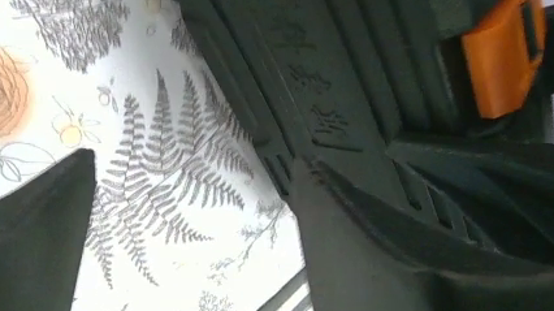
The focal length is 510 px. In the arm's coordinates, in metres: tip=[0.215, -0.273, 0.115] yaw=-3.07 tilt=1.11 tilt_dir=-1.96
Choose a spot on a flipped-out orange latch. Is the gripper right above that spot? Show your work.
Flipped-out orange latch: at (503, 48)
Spot straight below the gripper: (44, 148)
Offset right in the picture: about 0.088 m
Offset up in the picture: about 0.037 m
Picture right, in the arm's axes = (cos(yaw), sin(yaw)) = (cos(-3.07), sin(-3.07)) = (-0.997, -0.072)
Picture up, in the arm's axes = (-sin(yaw), cos(yaw)) = (0.072, -0.997)
Move = offset right * picture right + offset up * picture up = 0.088 * (-0.997, -0.072) + 0.037 * (0.072, -0.997) = (-0.085, -0.043) m
New position = tip + move = (0.215, -0.273) + (-0.085, -0.043) = (0.130, -0.316) m
Distance to move = sqrt((-0.085)^2 + (-0.043)^2) = 0.095 m
Lined up (within 0.02 m)? 0.095 >= 0.02, so no
